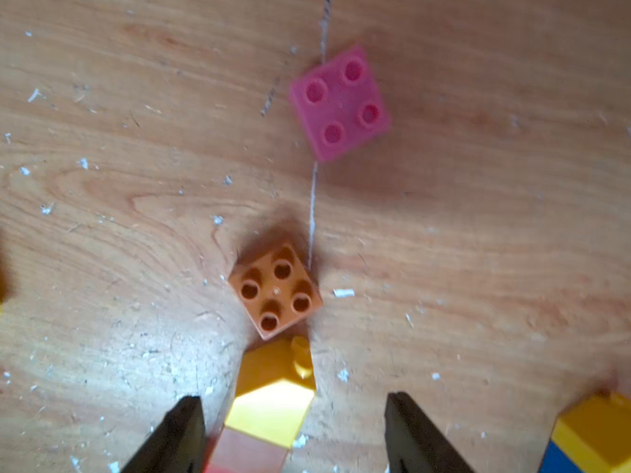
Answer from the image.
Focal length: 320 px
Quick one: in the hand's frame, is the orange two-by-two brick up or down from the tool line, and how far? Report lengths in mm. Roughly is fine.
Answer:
4mm up
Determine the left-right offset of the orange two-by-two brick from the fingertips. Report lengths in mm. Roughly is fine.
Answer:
10mm left
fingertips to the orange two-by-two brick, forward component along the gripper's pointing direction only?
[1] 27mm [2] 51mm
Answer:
[2] 51mm
